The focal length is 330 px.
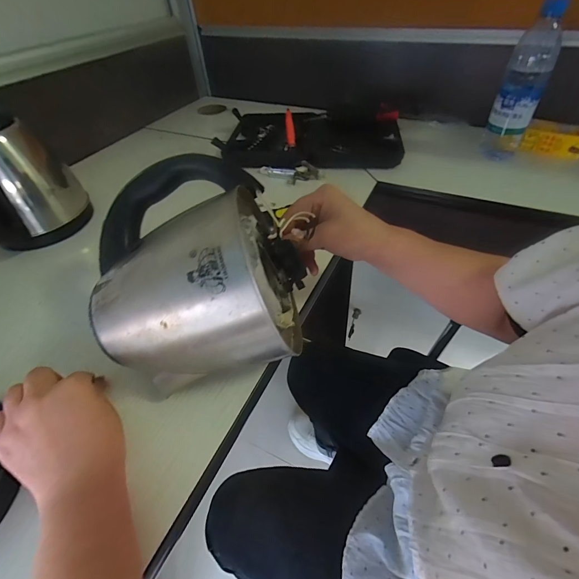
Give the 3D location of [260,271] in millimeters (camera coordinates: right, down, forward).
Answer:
(-22, -14, 246)

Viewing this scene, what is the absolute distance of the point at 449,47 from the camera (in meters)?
0.582

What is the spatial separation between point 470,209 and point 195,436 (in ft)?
1.682

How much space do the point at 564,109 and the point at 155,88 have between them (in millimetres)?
941

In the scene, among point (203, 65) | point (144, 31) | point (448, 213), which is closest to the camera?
point (448, 213)

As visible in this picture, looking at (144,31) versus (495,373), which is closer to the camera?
(495,373)

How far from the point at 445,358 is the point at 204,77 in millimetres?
960

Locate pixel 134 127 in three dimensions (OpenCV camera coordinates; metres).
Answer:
(-0.424, -0.448, 0.886)

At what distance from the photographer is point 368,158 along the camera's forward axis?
1.992 feet

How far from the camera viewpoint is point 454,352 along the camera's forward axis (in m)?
0.658

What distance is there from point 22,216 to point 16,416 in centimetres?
35.4

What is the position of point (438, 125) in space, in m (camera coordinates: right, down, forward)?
(0.324, -0.357, 0.692)

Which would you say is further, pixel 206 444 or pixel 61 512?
pixel 206 444

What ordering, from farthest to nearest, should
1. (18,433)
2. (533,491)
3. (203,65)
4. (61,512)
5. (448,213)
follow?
(203,65), (448,213), (18,433), (61,512), (533,491)

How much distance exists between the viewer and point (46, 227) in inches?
19.43

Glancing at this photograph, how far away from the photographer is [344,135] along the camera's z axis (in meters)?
0.656

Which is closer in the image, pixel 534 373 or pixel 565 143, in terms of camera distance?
pixel 534 373

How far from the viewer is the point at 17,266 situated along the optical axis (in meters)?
0.458

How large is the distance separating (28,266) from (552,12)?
2.639 ft

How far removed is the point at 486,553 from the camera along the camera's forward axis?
176 millimetres

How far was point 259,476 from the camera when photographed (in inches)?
21.43

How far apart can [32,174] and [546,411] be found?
63.9cm

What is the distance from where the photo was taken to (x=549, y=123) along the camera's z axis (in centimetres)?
56.9
